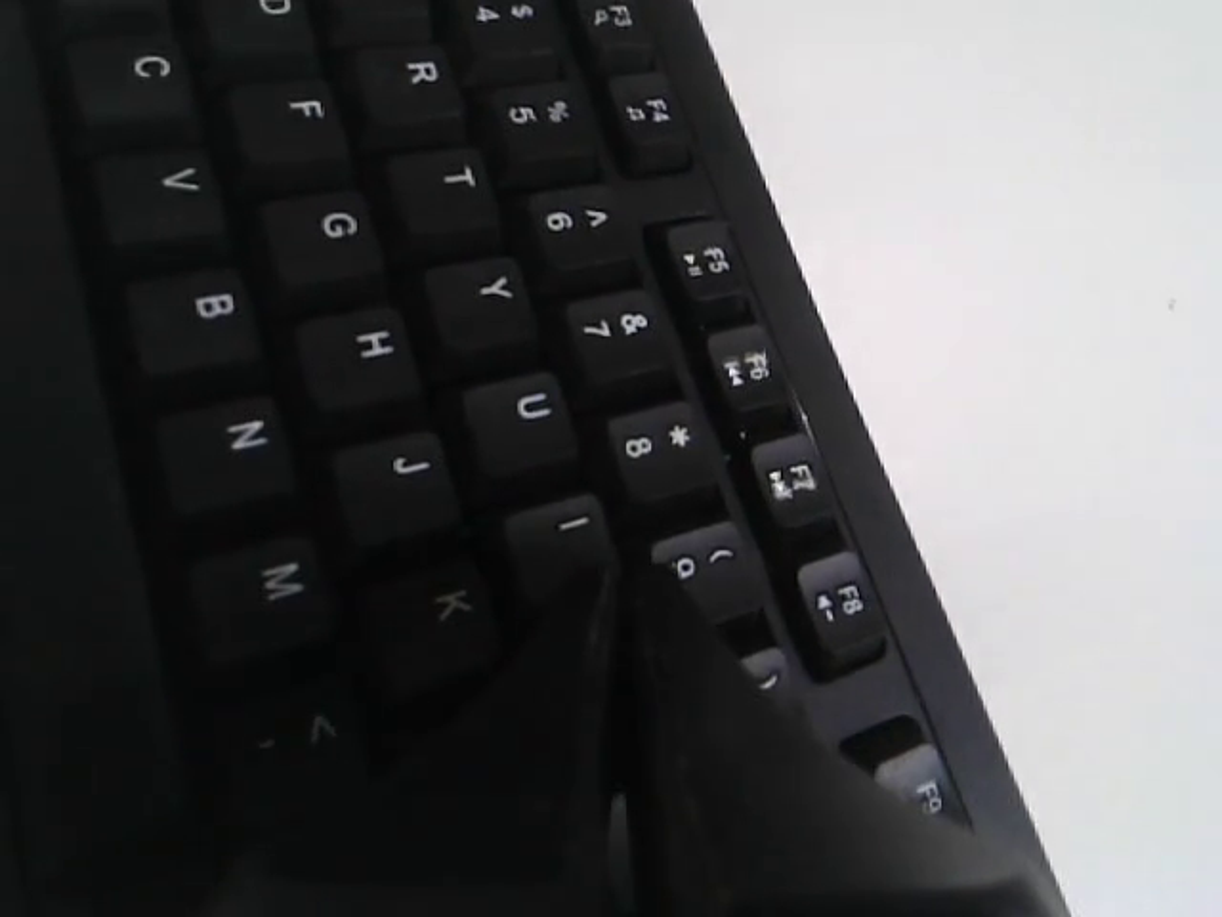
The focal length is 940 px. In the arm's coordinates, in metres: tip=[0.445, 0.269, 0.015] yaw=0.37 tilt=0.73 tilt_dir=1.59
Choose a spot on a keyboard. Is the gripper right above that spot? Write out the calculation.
Keyboard: pixel (413, 319)
Where the gripper would land: (604, 686)
Offset right in the picture ≈ -0.030 m
Offset up in the picture ≈ 0.051 m
Picture right, in the arm's axes = (cos(yaw), sin(yaw)) = (cos(0.37), sin(0.37)) = (0.932, 0.362)
Picture up, in the arm's axes = (-sin(yaw), cos(yaw)) = (-0.362, 0.932)
Move = offset right × picture right + offset up × picture up = -0.030 × (0.932, 0.362) + 0.051 × (-0.362, 0.932) = (-0.046, 0.037) m
New position = tip + move = (0.445, 0.269) + (-0.046, 0.037) = (0.399, 0.306) m
Distance to move = √((-0.046)² + 0.037²) = 0.059 m
Lined up (within 0.02 m)? 0.059 ≥ 0.02, so no
